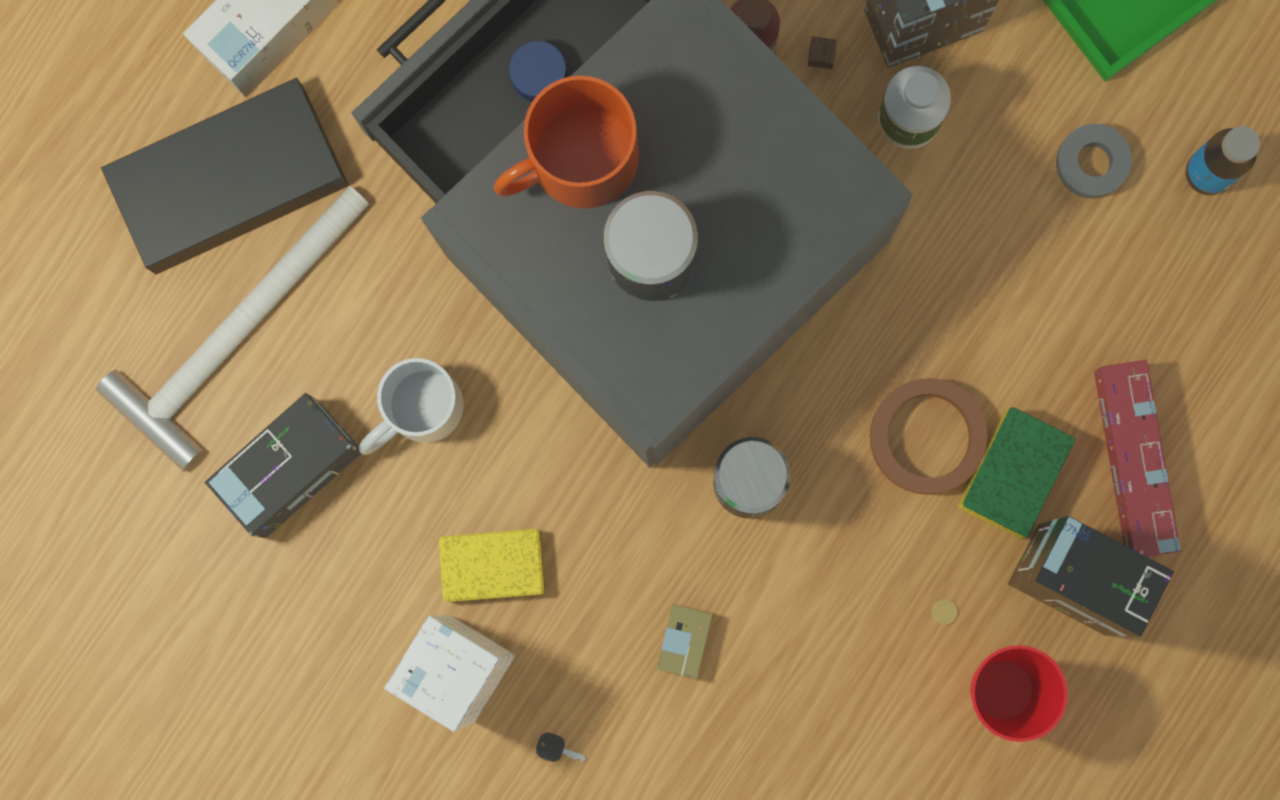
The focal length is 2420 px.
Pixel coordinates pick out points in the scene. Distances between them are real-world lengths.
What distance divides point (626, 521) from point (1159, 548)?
18.82 inches

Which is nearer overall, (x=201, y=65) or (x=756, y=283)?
(x=756, y=283)

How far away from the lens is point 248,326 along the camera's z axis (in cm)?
220.8

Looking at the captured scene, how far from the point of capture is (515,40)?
6.984 feet

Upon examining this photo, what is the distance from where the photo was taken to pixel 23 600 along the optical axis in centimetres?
221.0

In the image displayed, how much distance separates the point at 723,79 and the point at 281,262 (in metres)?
0.463

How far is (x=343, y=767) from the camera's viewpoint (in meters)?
2.191

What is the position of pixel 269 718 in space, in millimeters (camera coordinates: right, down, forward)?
(-336, 289, 2196)

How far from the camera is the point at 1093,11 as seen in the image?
223.7cm

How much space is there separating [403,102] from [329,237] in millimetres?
201

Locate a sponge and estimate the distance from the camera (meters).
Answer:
[1016, 472], 2.163 meters

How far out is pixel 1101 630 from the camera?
215.3cm

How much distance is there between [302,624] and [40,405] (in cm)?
31.6

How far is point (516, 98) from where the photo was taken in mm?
2124

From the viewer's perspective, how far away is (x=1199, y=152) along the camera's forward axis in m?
2.168

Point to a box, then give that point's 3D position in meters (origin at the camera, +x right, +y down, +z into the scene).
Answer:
[684,641], at (0.040, 0.216, 2.168)

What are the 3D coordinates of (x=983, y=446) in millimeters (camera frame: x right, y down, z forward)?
(310, 42, 2182)
